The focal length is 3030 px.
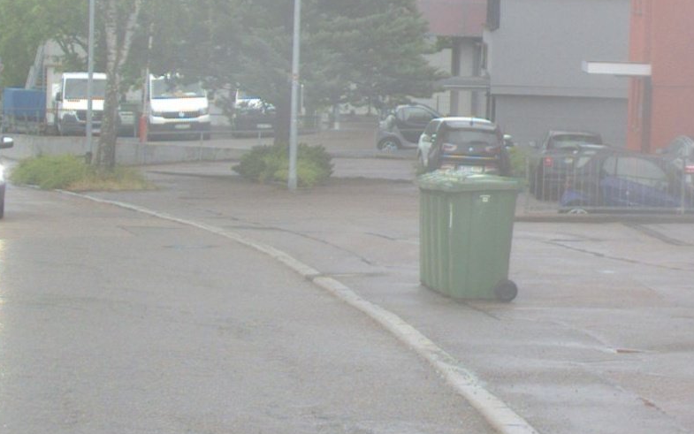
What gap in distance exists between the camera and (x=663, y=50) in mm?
75802

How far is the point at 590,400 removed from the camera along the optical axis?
1666 cm

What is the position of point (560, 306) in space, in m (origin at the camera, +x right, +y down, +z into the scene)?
(1.80, 0.75, 25.60)

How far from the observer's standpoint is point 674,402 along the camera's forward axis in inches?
654

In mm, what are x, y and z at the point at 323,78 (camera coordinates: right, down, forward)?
(-495, -2851, 62454)

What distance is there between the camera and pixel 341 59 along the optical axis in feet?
218

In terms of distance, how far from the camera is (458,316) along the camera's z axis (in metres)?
23.6

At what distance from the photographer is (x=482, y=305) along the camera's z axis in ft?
84.7

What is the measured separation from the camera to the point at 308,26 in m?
66.3

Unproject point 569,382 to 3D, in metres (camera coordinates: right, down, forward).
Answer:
(1.32, 0.97, 17.95)

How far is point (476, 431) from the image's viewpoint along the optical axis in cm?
1535

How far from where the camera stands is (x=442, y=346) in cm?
2105
